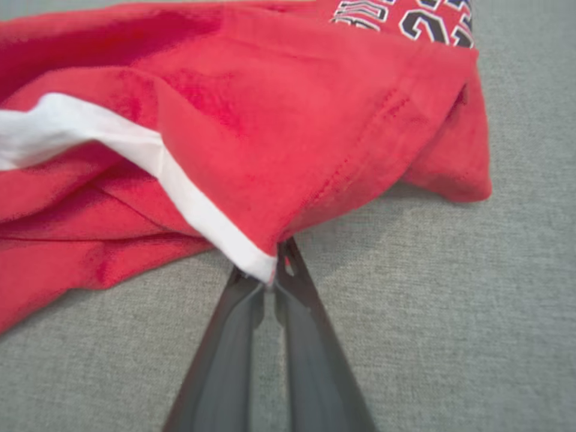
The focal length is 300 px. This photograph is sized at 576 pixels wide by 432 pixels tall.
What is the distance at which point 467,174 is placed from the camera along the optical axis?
123 millimetres

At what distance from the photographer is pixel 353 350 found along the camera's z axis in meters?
0.115

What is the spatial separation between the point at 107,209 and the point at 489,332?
6.24 inches

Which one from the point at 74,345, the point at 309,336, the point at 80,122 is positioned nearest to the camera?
the point at 309,336

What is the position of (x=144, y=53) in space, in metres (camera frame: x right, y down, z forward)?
(-0.063, -0.071, 0.122)

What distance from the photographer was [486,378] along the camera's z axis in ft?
0.365

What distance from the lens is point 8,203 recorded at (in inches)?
3.98

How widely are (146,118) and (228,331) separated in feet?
0.281

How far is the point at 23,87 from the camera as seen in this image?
4.18 inches

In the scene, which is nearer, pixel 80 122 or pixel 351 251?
pixel 80 122

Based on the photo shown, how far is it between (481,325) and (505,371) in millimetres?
17

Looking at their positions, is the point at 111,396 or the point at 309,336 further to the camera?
the point at 111,396

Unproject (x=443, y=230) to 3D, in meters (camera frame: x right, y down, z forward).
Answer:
(0.067, 0.006, 0.135)

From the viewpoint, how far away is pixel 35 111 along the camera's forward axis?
0.094 meters

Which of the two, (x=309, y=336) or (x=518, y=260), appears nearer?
(x=309, y=336)

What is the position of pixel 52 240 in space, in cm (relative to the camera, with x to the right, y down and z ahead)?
(-10.0, 1.0, 11.6)

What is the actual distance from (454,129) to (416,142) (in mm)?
34

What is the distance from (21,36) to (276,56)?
0.101 m

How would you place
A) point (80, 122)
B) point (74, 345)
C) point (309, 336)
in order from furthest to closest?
point (74, 345)
point (80, 122)
point (309, 336)

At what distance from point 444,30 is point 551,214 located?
93mm

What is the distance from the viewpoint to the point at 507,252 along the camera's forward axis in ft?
0.429

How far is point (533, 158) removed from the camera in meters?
0.152

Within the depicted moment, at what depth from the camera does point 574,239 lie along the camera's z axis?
13.3 cm
